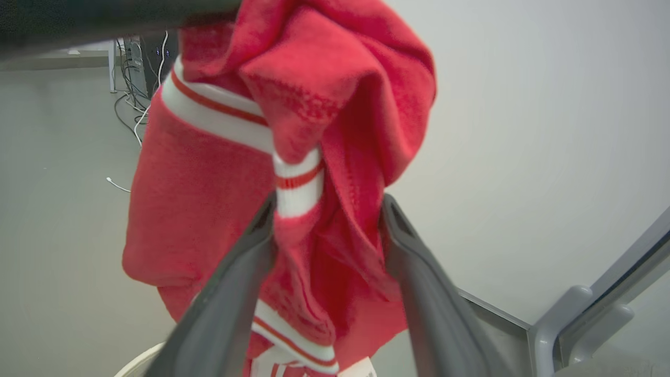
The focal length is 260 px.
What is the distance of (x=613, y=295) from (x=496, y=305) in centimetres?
23.5

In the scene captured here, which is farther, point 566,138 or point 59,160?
point 59,160

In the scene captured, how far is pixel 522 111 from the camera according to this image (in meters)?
0.470

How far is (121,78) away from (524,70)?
2006mm

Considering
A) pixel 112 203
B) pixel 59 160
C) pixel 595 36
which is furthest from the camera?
pixel 59 160

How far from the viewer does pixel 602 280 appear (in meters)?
0.500

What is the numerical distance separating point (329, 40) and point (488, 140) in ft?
1.804

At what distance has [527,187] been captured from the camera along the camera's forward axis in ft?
1.677

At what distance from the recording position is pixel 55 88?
145.6cm

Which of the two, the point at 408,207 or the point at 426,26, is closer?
the point at 426,26

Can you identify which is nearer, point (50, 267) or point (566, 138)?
point (566, 138)

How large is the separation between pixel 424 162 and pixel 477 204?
151 millimetres

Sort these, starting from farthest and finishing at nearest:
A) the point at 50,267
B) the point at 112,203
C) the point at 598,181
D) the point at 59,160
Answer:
the point at 59,160, the point at 112,203, the point at 50,267, the point at 598,181

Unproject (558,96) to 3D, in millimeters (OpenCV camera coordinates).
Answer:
(400, -160, 435)

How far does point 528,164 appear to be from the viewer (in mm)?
497

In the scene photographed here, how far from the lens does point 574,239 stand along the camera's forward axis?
0.501m

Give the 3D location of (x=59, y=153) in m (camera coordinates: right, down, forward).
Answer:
(-1.092, -0.133, 0.975)

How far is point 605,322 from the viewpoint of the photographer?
1.696ft

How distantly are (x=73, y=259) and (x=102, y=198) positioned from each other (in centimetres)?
26.2

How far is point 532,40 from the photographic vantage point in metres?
0.425

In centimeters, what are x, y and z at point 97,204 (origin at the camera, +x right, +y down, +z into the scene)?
(-74.7, 5.8, 78.8)

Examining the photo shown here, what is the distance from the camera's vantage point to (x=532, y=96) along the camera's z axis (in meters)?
0.455

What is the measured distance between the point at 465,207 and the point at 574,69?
323 mm
